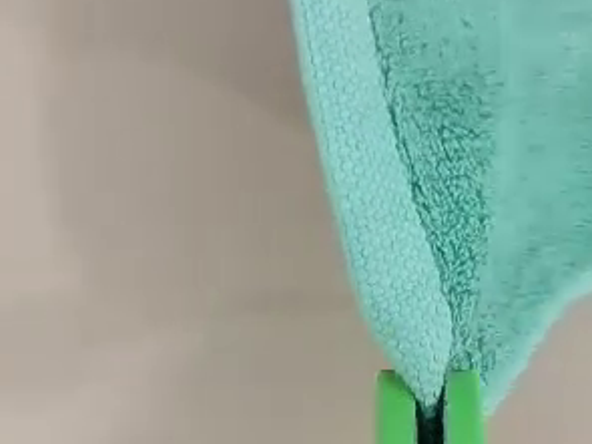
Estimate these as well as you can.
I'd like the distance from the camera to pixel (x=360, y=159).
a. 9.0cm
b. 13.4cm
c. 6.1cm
b

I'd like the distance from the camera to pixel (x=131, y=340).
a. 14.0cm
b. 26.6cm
b

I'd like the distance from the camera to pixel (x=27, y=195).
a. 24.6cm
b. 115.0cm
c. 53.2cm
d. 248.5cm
a

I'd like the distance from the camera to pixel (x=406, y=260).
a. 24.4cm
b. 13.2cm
b

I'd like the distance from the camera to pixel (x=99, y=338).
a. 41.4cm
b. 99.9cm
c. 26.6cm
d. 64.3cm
c

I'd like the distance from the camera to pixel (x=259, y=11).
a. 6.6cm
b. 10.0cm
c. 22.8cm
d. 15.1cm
c

